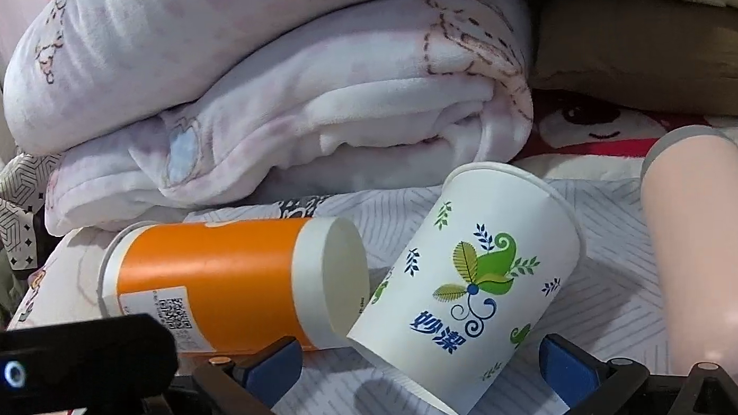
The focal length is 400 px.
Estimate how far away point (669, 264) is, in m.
0.122
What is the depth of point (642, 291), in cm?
16.2
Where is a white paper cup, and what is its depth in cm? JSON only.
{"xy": [498, 245], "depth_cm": 12.8}
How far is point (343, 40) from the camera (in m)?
0.218
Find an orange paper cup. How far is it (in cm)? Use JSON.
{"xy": [231, 288], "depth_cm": 15.5}
